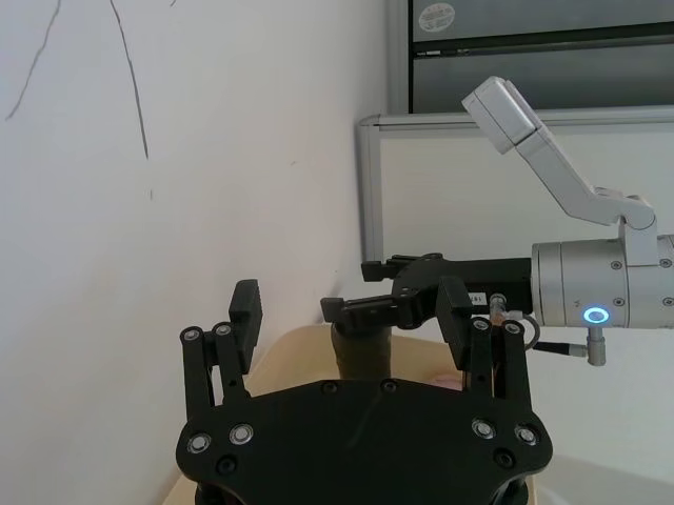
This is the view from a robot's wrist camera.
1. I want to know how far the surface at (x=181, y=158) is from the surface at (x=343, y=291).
The surface at (x=181, y=158) and the surface at (x=343, y=291) are 53.7 cm apart.
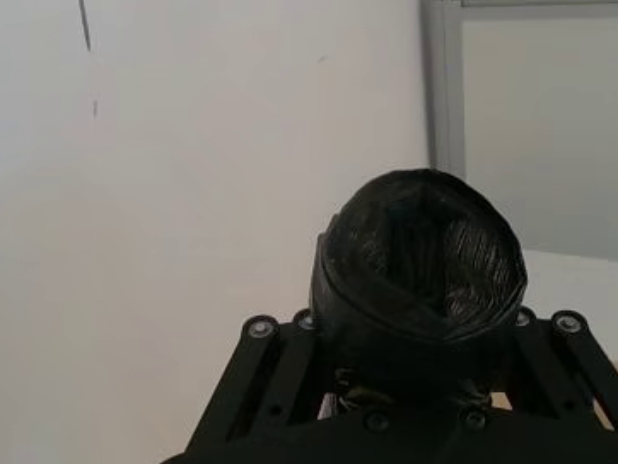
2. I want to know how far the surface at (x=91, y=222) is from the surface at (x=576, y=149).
The surface at (x=91, y=222) and the surface at (x=576, y=149) are 61.3 cm apart.
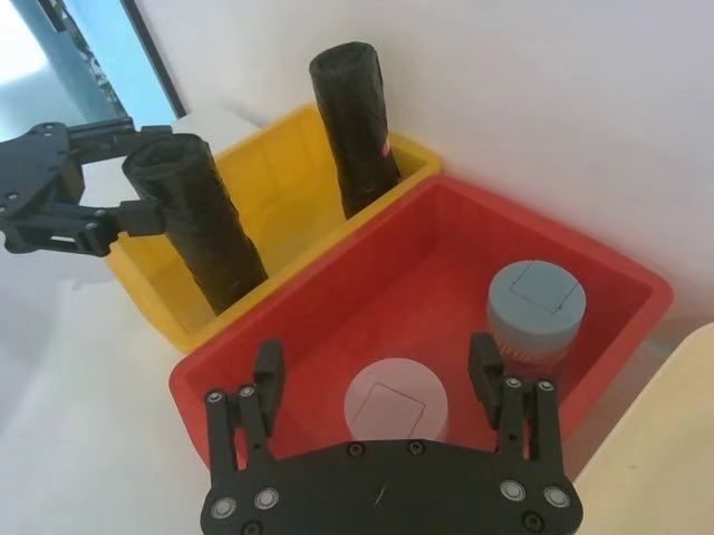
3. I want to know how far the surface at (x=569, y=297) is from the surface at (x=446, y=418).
The surface at (x=569, y=297) and the surface at (x=446, y=418) are 9.2 cm apart.
